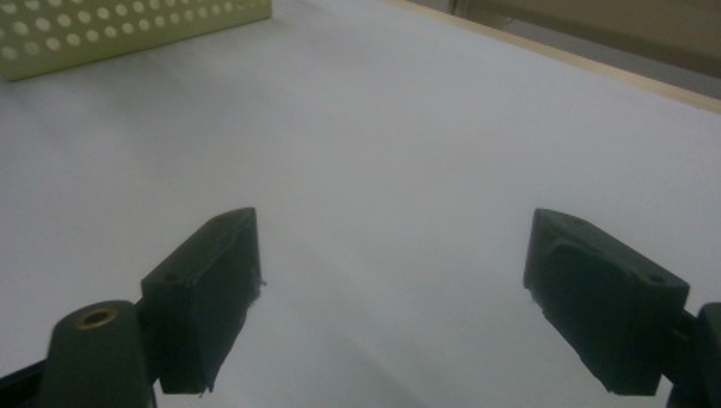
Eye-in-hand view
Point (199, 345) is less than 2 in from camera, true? No
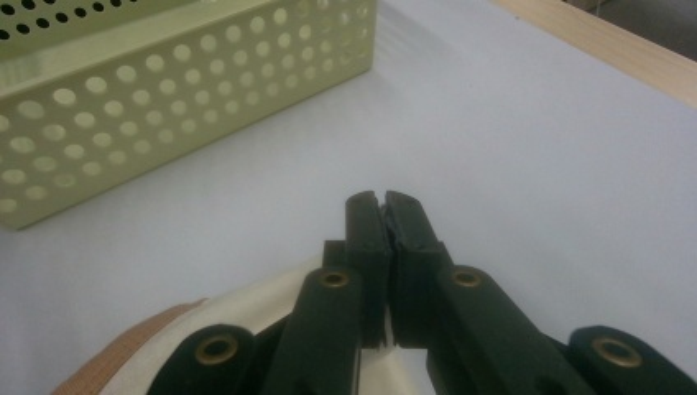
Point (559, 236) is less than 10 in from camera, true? Yes
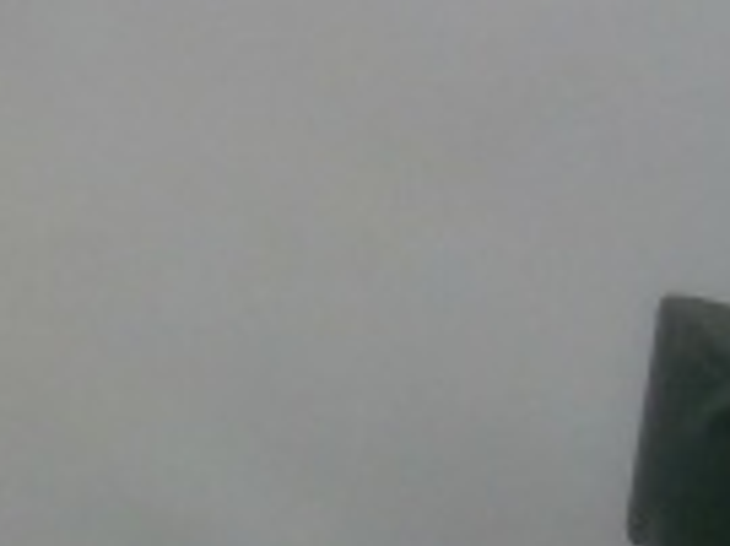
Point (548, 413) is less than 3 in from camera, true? No
